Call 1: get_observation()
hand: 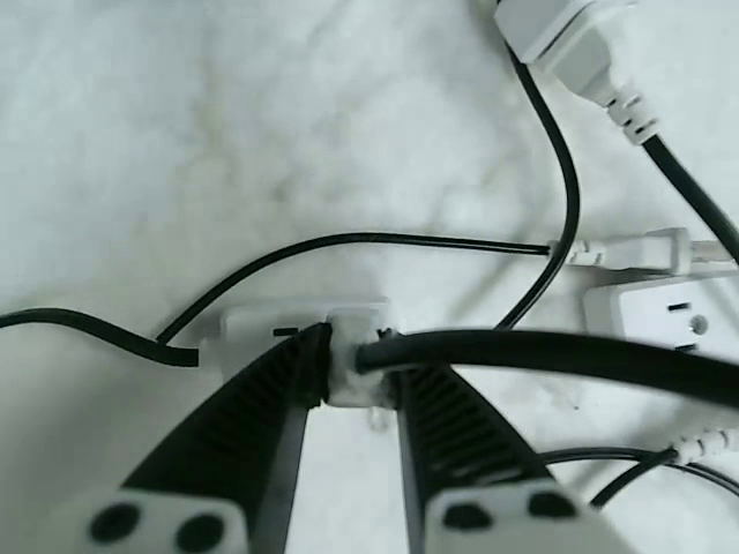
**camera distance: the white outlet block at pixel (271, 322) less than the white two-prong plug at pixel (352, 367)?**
Nope.

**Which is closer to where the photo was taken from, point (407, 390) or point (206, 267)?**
Point (407, 390).

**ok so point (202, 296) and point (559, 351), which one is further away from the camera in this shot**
Point (202, 296).

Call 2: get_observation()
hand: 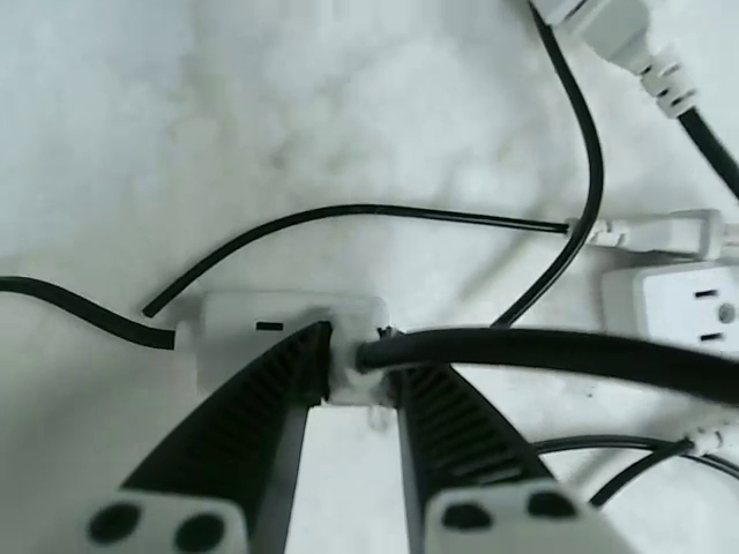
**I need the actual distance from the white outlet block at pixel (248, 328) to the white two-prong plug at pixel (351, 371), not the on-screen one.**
39mm.

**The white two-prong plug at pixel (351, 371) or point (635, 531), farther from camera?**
Point (635, 531).

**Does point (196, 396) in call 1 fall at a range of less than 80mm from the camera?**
Nope.

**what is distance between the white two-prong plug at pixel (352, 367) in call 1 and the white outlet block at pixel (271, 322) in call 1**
37mm.

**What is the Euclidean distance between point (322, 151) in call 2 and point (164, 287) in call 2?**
62mm.

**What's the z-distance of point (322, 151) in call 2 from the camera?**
161mm.

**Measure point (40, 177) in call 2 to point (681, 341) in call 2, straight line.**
185mm.

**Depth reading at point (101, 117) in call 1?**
173mm.

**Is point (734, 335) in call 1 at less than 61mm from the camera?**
Nope.

